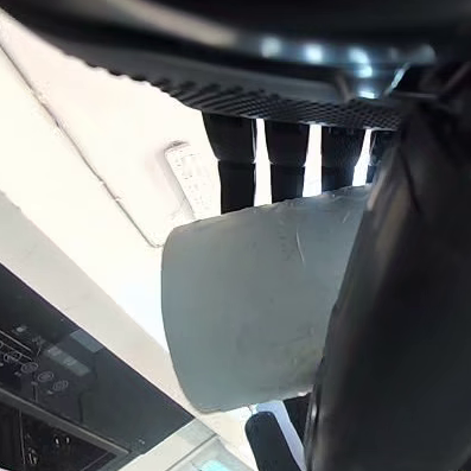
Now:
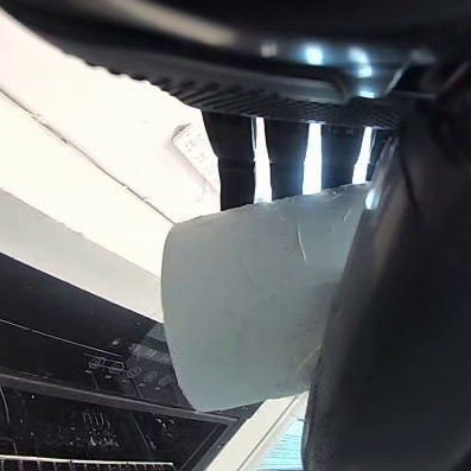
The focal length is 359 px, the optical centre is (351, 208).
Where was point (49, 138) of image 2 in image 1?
[44, 117]
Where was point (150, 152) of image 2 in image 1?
[137, 157]
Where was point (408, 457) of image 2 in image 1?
on the gripper
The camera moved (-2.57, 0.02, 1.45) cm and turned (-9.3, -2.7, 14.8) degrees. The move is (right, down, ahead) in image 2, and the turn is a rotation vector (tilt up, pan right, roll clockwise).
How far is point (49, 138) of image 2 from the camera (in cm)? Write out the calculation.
In image 1: (44, 117)
Lens distortion: small
Without the rotation = (44, 117) rotated by (9.3, 2.7, -14.8) degrees = (42, 139)
Shift in x = 42 − 49 = -7 px, too small to triangulate
Estimated depth ≈ 67.1 cm
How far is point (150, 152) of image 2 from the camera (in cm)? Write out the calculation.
In image 1: (137, 157)
Lens distortion: small
Without the rotation = (137, 157) rotated by (9.3, 2.7, -14.8) degrees = (141, 154)
Shift in x = 141 − 150 = -9 px, too small to triangulate
Estimated depth ≈ 80.7 cm
